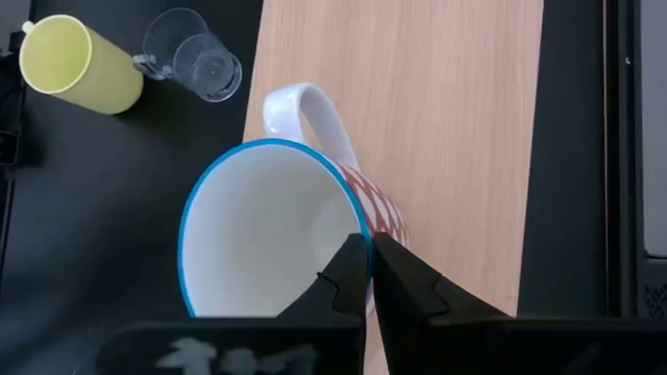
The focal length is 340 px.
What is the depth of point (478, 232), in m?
0.221
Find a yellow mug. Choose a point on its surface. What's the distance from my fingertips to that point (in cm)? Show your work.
Where the fingertips would meet: pixel (368, 245), depth ≈ 10.9 cm
Yellow mug: pixel (102, 77), depth ≈ 37.0 cm
Forward = object depth - fingertip depth = 37.0 - 10.9 = 26.1 cm
Right of the fingertips ≈ -27.1 cm
Down from the fingertips ≈ -14.2 cm
Straight-line distance = √(forward² + right² + down²) = √(26.1² + (-27.1)² + (-14.2)²) = 40.2 cm
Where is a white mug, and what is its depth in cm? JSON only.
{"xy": [283, 197], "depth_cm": 14.1}
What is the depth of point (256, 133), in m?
0.254
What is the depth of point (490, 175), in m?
0.223
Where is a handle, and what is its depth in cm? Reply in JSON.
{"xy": [302, 95], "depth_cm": 13.4}
